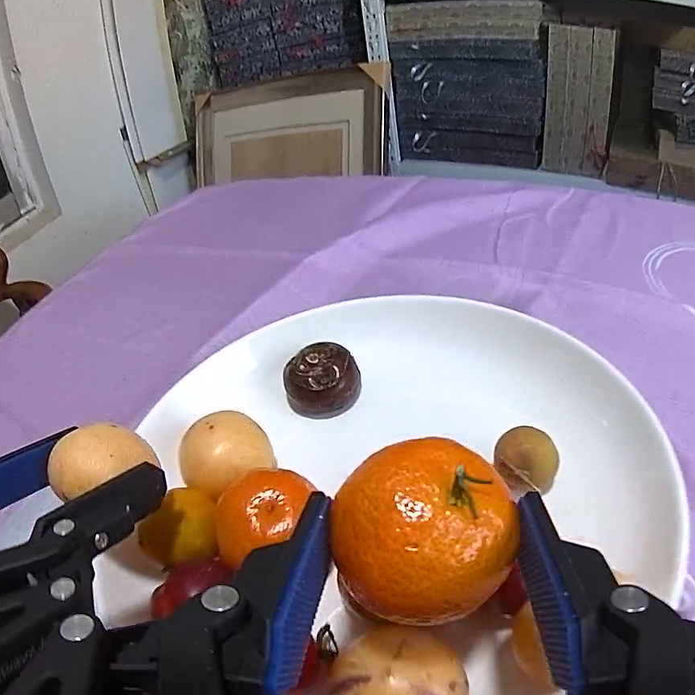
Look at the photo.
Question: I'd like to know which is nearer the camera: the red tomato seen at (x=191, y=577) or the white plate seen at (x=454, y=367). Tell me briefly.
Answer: Closer: the red tomato

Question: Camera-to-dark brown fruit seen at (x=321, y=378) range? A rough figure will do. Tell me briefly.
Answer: Roughly 0.26 metres from the viewpoint.

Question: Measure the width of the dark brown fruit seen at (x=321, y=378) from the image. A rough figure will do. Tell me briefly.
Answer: About 0.04 metres, judging by the image.

